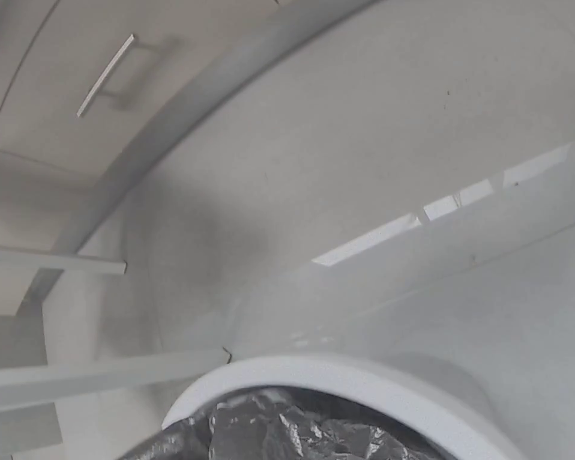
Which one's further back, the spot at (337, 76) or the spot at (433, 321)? the spot at (337, 76)
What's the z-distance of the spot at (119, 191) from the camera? 69.2 centimetres
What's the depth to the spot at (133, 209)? 69.2 centimetres
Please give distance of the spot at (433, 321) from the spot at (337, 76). 37.5 centimetres
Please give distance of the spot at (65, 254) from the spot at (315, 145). 52.0 centimetres
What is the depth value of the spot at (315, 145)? 44.3 centimetres
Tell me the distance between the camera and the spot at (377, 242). 35.7 centimetres
